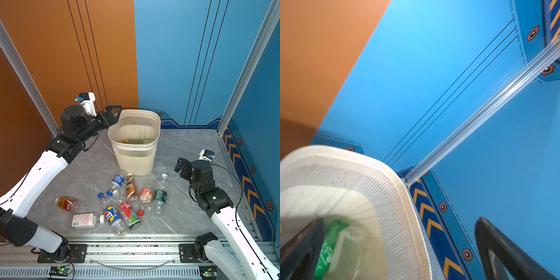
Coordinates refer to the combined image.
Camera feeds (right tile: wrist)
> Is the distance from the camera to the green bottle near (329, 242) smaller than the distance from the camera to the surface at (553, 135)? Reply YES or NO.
YES
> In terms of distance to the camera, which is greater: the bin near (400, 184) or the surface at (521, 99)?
the surface at (521, 99)
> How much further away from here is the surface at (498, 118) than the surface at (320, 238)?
roughly 65.3 centimeters
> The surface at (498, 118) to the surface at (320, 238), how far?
roughly 77.6 centimeters
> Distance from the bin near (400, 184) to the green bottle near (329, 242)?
roughly 20.4 centimeters
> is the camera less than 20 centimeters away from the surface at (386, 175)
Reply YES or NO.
NO
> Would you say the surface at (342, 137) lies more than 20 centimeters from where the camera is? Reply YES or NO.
YES
